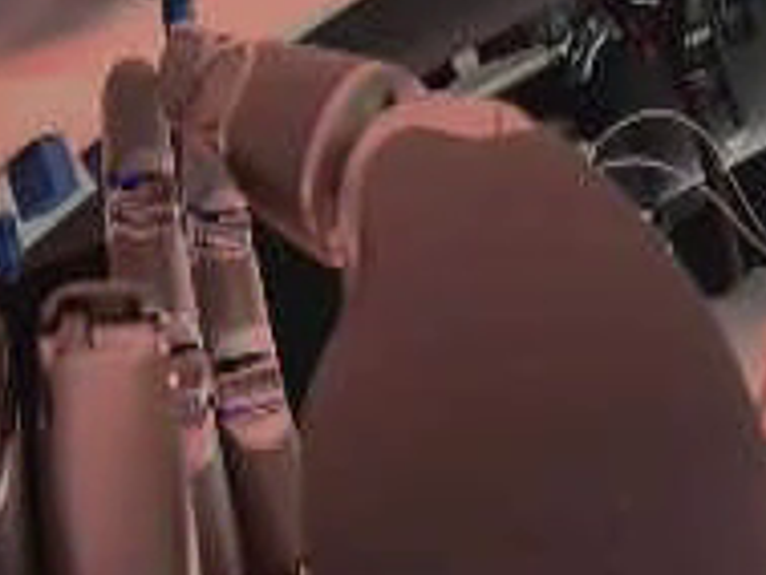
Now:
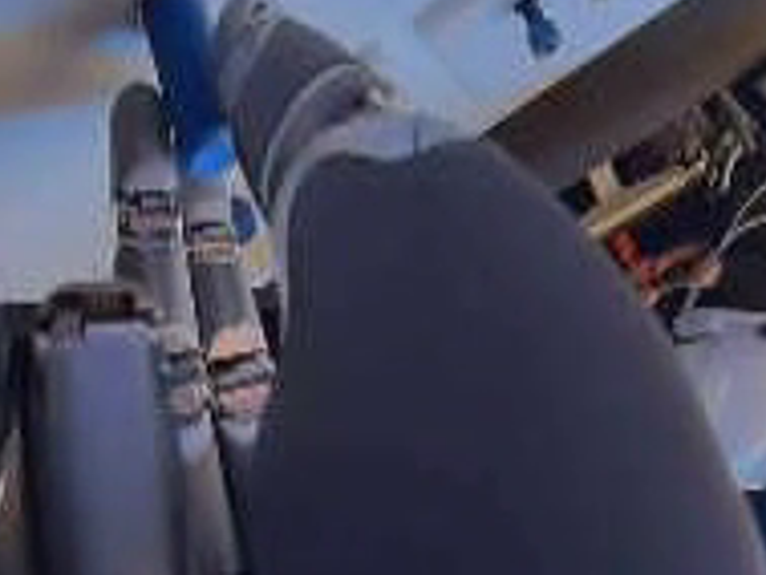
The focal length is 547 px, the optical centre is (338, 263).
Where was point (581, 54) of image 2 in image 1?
out of view
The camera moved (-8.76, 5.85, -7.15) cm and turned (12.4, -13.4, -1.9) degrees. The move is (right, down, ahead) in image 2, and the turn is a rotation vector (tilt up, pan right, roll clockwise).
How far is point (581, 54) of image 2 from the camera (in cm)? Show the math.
Match in image 1: out of view, so can't triangulate
Estimated depth ≈ 29.5 cm
